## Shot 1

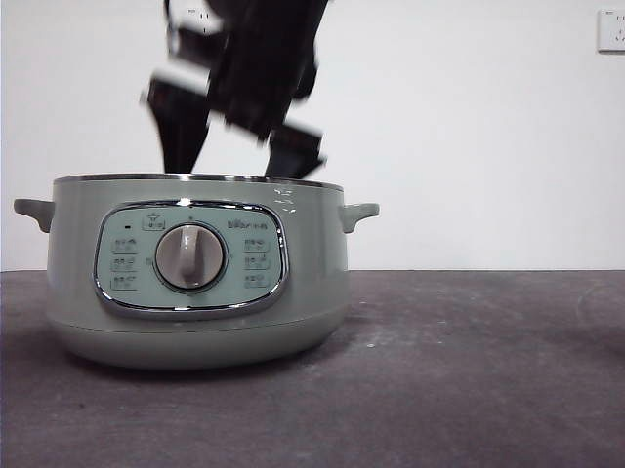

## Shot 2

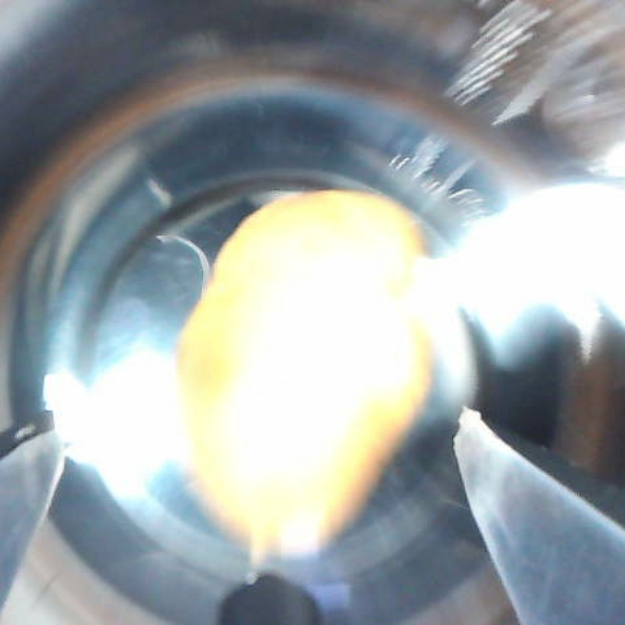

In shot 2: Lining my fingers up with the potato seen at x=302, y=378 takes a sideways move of 0.01 metres right.
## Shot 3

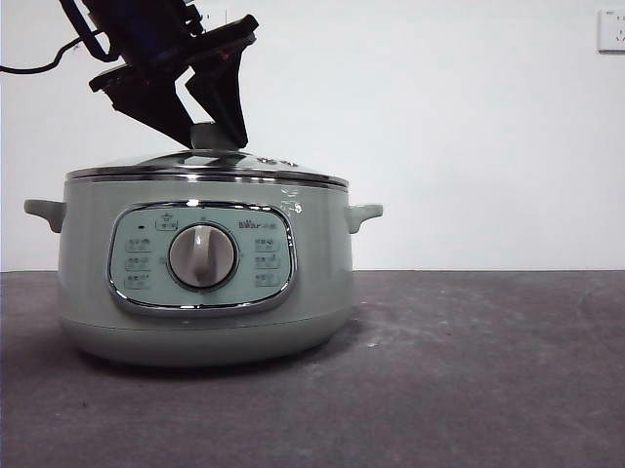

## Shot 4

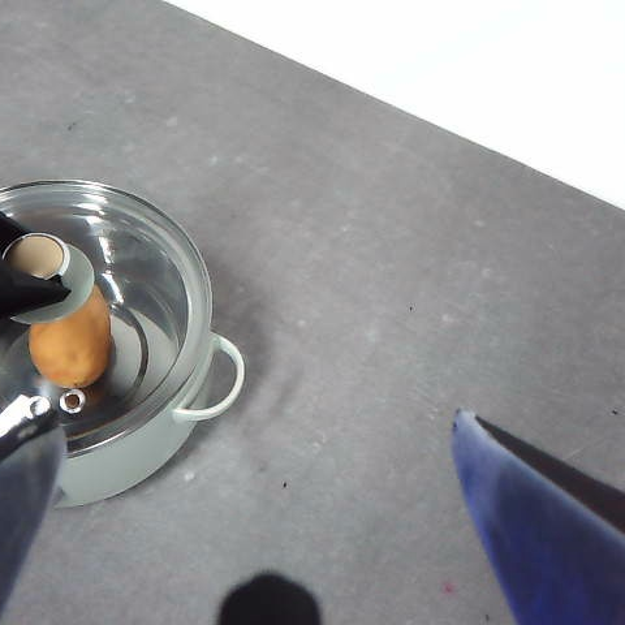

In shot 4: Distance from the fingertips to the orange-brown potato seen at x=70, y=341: 0.35 metres.
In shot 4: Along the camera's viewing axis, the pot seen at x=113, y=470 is 0.43 metres out.
